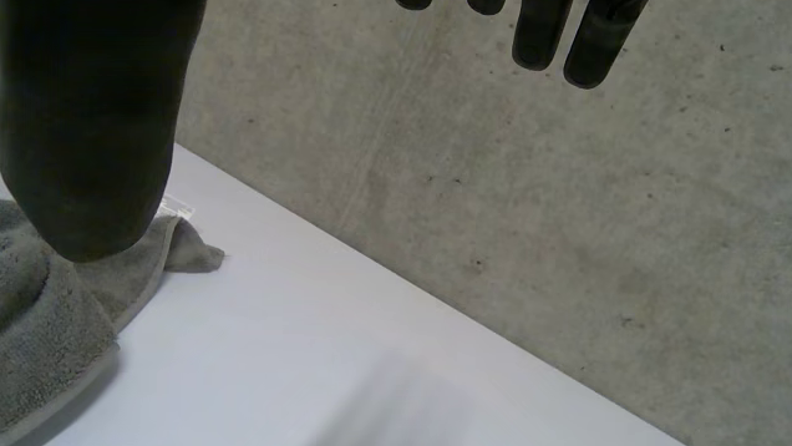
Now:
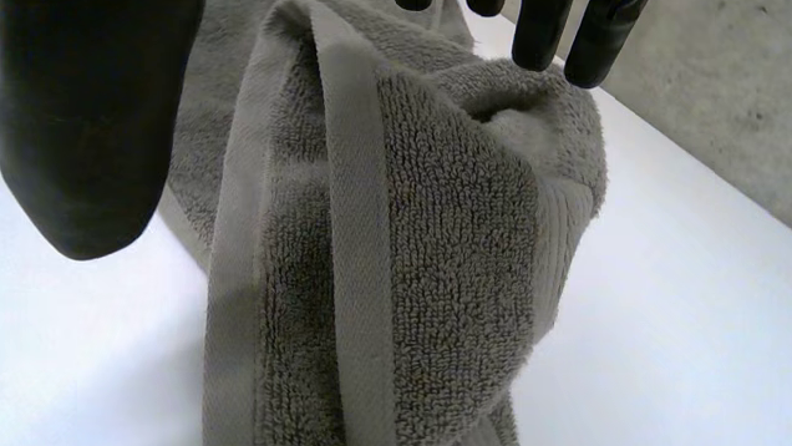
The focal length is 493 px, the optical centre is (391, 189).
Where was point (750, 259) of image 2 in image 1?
[490, 397]
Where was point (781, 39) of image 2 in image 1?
[475, 203]
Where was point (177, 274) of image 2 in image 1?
out of view
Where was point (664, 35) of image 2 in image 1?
[396, 204]
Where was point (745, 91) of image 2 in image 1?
[464, 244]
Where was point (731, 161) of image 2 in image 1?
[470, 300]
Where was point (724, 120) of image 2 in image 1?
[456, 268]
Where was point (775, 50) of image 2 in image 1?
[474, 211]
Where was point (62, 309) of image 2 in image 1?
out of view
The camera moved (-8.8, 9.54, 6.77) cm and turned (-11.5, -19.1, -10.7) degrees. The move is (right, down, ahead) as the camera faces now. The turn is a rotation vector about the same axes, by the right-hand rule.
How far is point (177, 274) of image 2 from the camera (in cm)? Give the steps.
Same point in image 1: out of view, so can't triangulate
Depth by eye ~ 33.1 cm
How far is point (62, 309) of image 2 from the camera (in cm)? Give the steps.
Same point in image 1: out of view, so can't triangulate
Depth by eye ~ 29.6 cm
